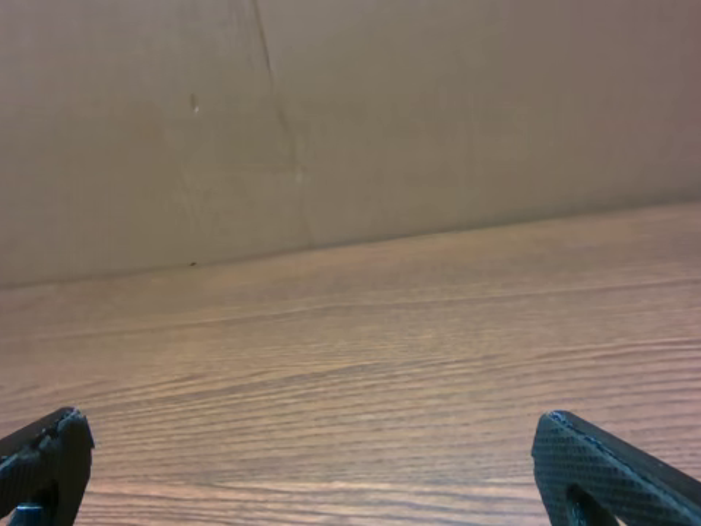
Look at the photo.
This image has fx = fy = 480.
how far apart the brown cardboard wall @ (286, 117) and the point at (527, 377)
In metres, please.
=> 0.387 meters
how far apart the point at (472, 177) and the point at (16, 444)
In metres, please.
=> 0.577 meters
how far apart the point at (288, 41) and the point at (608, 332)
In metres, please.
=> 0.426 meters
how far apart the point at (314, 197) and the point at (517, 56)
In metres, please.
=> 0.281 meters
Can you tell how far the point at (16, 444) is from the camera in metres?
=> 0.070 meters
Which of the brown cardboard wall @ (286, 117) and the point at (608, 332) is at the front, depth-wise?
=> the point at (608, 332)
